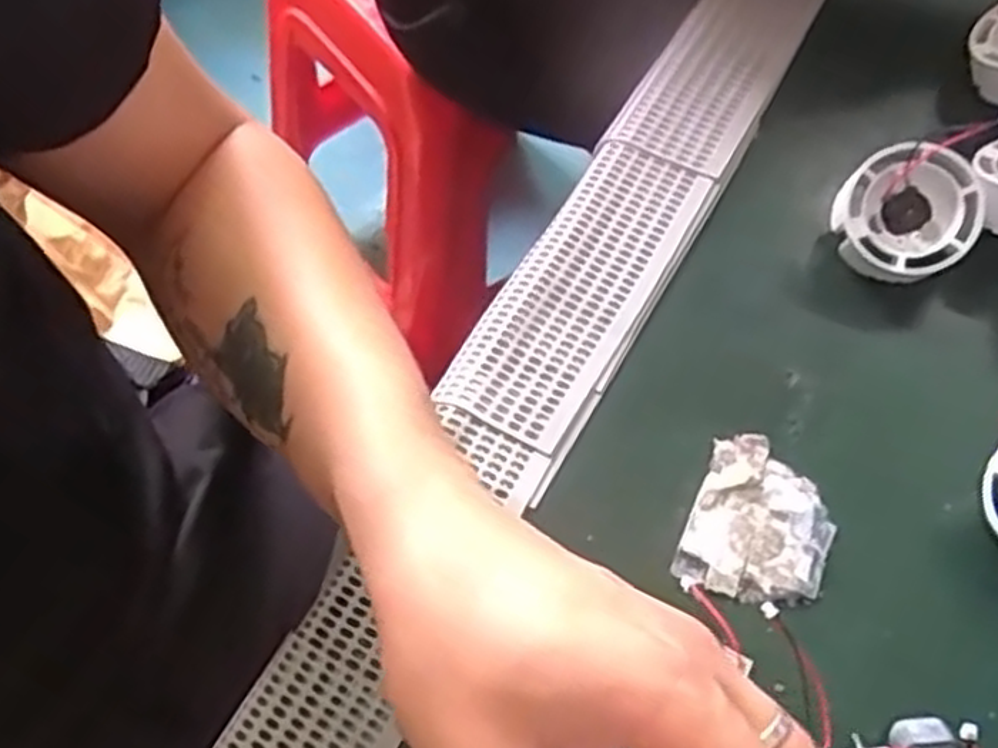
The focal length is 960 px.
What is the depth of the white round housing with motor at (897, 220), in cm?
40.4
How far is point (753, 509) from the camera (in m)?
0.366
